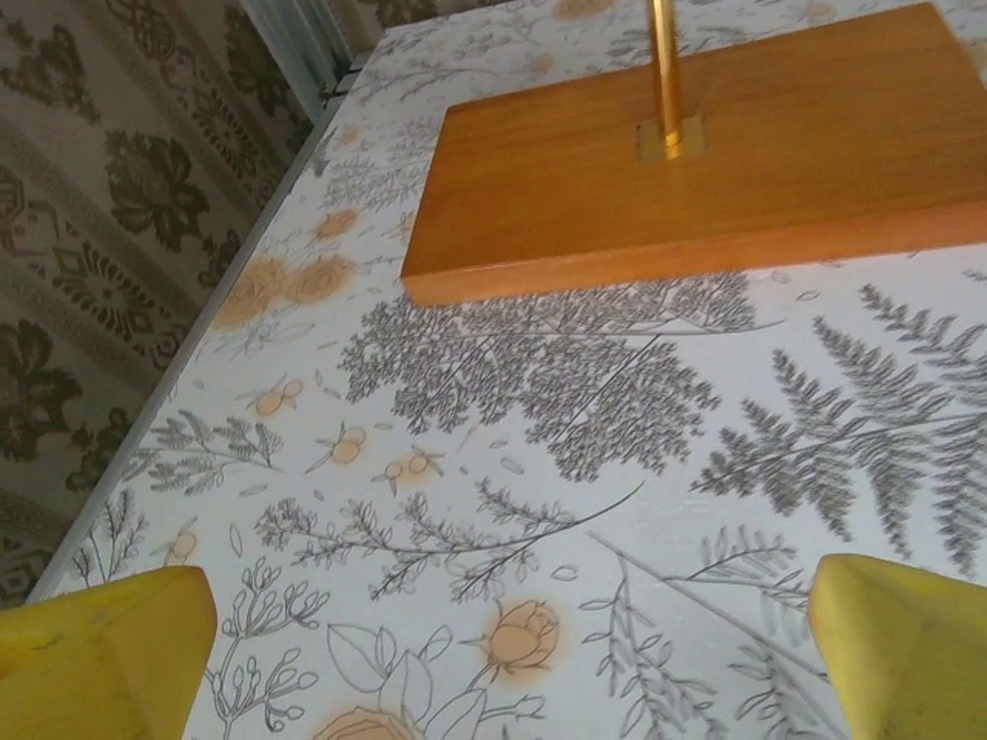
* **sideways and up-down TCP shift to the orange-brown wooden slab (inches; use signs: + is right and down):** [+4.8, -2.3]
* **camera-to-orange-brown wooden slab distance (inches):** 8.4
